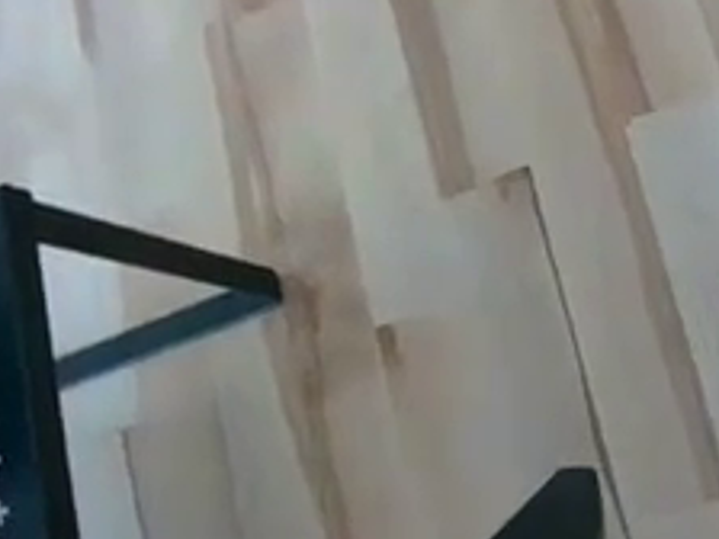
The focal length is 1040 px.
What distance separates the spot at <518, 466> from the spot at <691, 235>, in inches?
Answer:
5 inches
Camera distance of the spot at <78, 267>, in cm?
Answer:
56 centimetres
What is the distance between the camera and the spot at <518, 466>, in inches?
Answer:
16 inches
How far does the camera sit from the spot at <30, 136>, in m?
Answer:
0.60 metres
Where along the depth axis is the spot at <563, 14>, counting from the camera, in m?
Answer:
0.44 metres
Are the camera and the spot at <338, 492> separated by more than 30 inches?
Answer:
no
